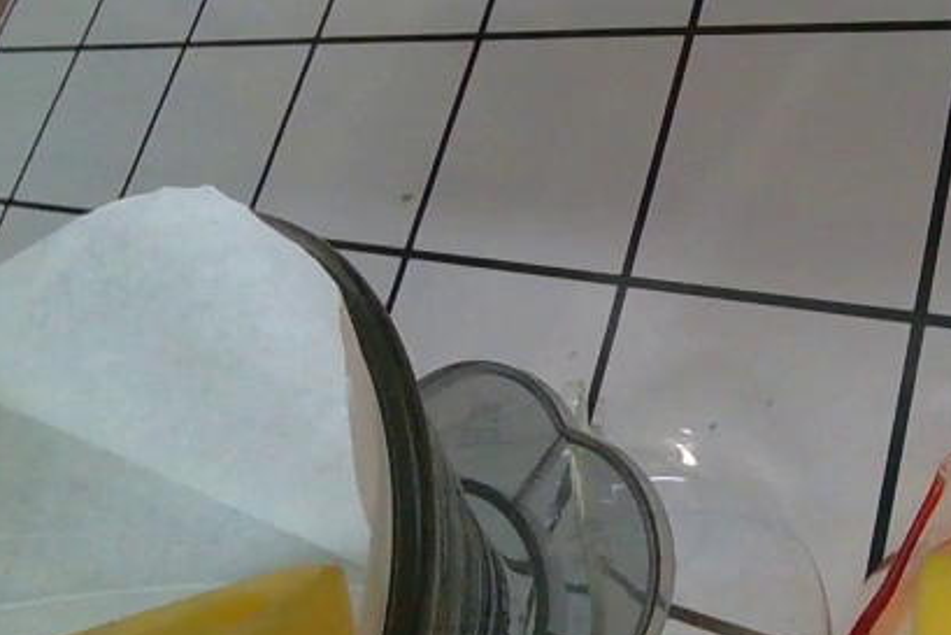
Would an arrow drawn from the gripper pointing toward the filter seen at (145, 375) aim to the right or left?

Left

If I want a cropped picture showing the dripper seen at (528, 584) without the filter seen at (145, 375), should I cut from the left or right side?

Left

